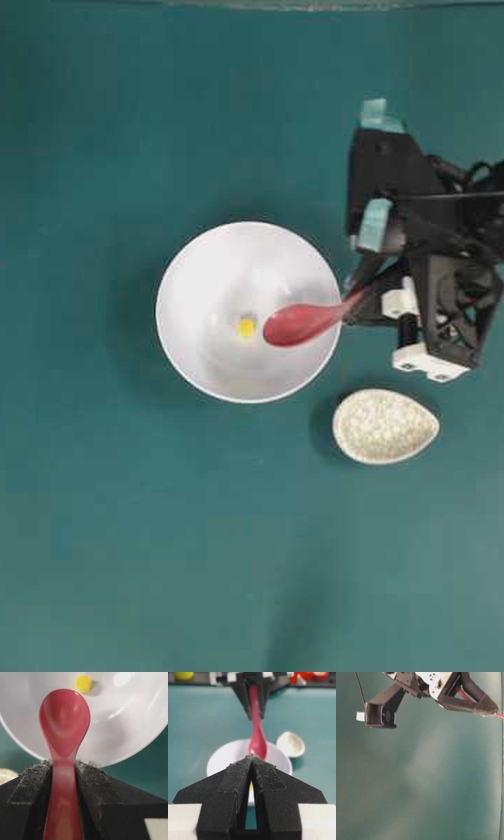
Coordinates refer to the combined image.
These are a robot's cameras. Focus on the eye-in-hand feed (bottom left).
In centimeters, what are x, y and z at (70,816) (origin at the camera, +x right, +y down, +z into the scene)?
(-0.6, 2.5, 11.7)

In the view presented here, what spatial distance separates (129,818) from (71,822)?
0.04m

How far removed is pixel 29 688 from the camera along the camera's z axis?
0.27m

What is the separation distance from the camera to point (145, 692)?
0.25 m

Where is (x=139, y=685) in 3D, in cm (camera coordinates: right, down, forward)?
(5.0, -6.4, 26.0)

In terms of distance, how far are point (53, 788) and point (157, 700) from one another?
14.4 cm

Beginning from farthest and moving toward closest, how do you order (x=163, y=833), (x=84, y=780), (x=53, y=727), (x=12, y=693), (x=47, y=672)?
(x=47, y=672)
(x=12, y=693)
(x=53, y=727)
(x=84, y=780)
(x=163, y=833)

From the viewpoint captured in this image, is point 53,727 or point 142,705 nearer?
point 53,727

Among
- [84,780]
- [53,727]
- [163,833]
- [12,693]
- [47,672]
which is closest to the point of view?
[163,833]

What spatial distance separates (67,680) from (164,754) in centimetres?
11.7

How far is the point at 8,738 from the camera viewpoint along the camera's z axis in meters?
0.30

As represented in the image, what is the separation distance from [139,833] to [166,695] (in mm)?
173

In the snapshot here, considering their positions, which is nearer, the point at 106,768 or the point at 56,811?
the point at 56,811

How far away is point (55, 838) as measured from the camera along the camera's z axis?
10.9 cm

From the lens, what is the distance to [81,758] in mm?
235

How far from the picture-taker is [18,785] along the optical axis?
10.8 cm

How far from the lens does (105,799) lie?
0.09 m

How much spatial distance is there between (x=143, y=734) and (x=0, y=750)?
0.15 m

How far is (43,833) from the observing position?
11.4 centimetres

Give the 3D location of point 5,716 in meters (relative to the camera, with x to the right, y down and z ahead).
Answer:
(-0.065, -0.033, 0.231)

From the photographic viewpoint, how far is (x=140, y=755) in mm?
280

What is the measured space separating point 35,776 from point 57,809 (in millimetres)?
17

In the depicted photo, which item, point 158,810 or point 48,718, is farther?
point 48,718
